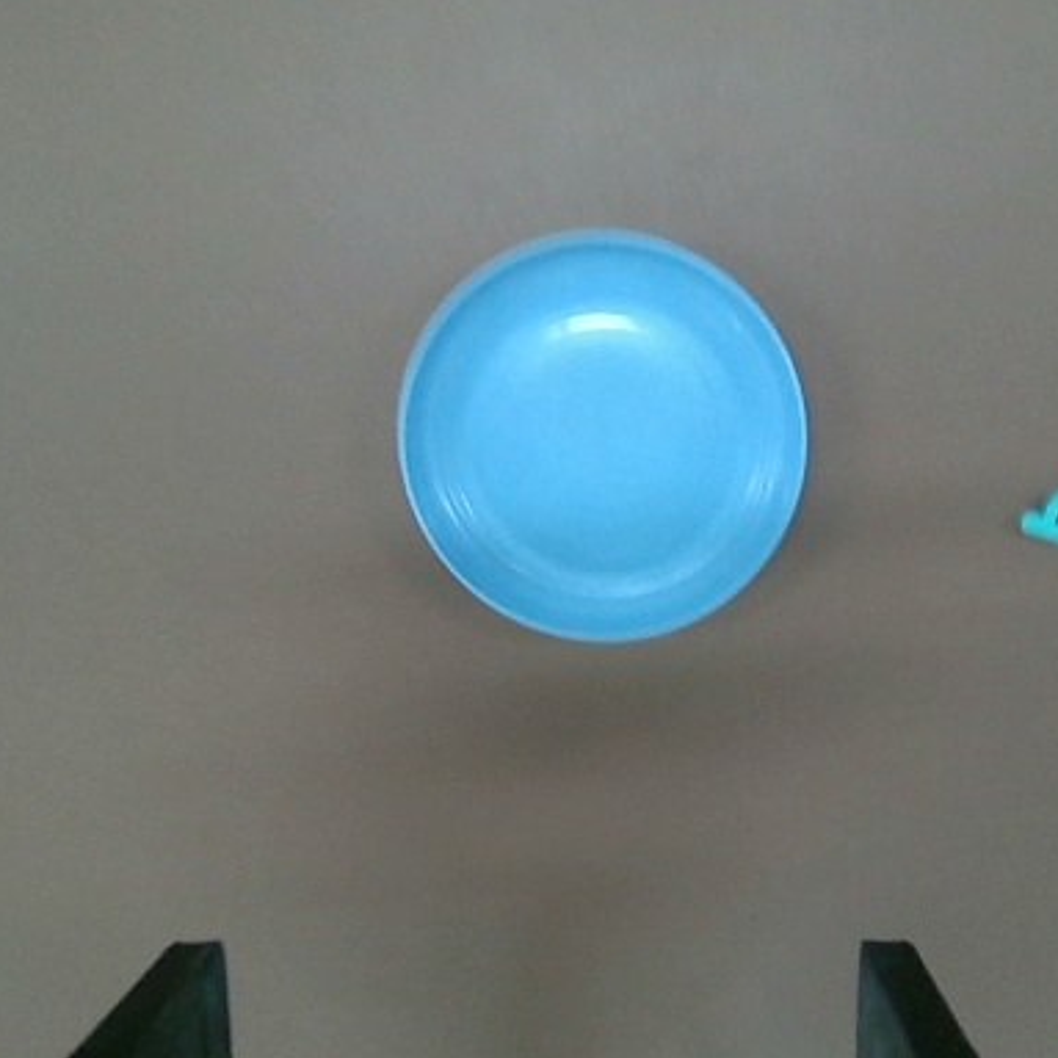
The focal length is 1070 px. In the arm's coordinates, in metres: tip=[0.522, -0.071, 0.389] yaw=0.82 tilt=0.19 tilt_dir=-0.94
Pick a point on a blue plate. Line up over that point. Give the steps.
Blue plate: pixel (606, 435)
Where the gripper would land: (620, 473)
Gap right in the image ≈ -0.007 m
Gap up in the image ≈ 0.019 m
Image right, in the arm's axes = (cos(yaw), sin(yaw)) = (cos(0.82), sin(0.82)) = (0.682, 0.731)
Image up, in the arm's axes = (-sin(yaw), cos(yaw)) = (-0.731, 0.682)
Move = gap right · image right + gap up · image up = -0.007 · (0.682, 0.731) + 0.019 · (-0.731, 0.682) = (-0.019, 0.008) m
Goal = tip + move = (0.522, -0.071) + (-0.019, 0.008) = (0.503, -0.063) m
Distance to move = √((-0.019)² + 0.008²) = 0.021 m
Lined up to begin with (within 0.02 m)? 0.021 ≥ 0.02, so no
